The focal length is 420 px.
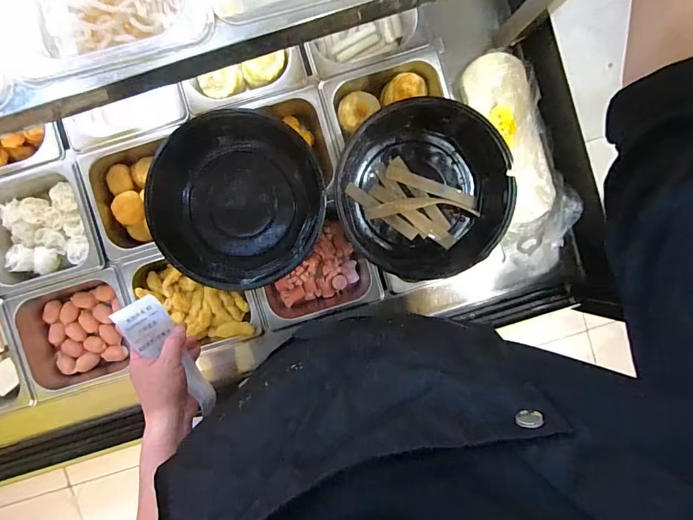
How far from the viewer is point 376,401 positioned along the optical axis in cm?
25.9

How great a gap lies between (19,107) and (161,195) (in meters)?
0.20

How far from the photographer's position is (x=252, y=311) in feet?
1.91

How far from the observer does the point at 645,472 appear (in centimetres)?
19.3

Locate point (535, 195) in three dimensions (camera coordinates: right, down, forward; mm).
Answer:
(260, -89, 610)

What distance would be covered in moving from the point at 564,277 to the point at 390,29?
0.44 m

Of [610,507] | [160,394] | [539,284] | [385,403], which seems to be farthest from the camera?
[539,284]

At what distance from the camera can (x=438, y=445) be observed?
0.704 ft

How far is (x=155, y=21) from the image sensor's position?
1.193 feet

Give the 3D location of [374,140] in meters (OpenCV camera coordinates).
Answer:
(0.037, -0.162, 0.574)

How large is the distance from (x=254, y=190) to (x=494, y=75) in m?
0.37

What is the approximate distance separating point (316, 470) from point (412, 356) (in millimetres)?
114

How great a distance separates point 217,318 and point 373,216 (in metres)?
0.27

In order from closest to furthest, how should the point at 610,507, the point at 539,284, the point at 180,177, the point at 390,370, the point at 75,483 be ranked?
the point at 610,507 → the point at 390,370 → the point at 180,177 → the point at 539,284 → the point at 75,483

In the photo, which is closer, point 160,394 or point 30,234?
point 160,394

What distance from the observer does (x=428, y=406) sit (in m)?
0.25

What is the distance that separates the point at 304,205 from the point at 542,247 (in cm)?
34.3

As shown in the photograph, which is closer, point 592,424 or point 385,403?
point 592,424

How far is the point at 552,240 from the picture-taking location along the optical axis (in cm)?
61.3

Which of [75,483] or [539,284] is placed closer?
[539,284]

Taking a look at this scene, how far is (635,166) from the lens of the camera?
31.0 centimetres

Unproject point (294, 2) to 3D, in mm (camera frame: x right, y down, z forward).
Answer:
(-45, -219, 352)

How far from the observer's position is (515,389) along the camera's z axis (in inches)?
9.93
